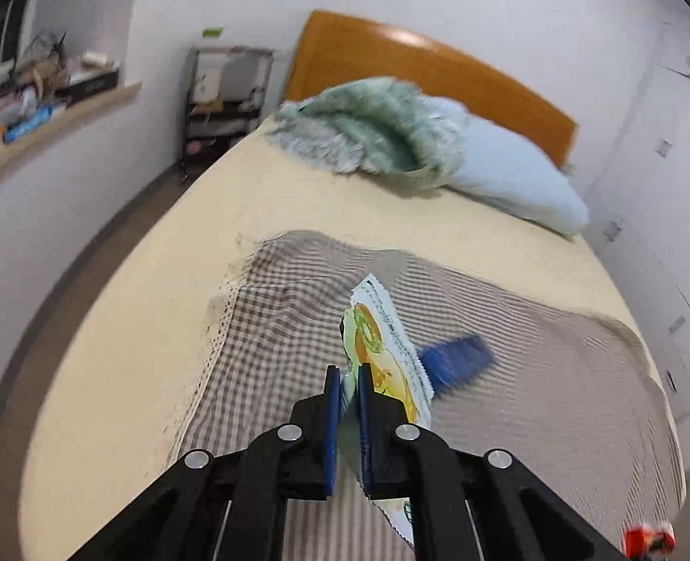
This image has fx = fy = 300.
The z-distance from the camera to the point at (289, 80) is 132.2cm.
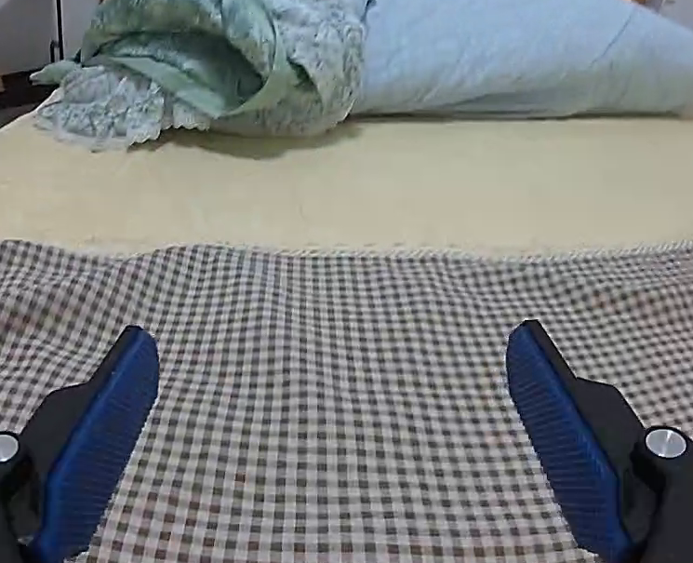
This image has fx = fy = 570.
The z-distance from the camera to the point at (346, 394) is 42.2cm.
